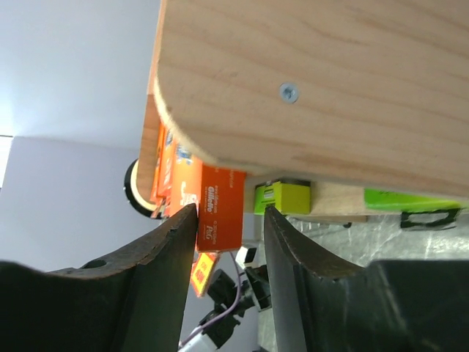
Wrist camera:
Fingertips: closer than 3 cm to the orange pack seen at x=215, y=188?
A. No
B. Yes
B.
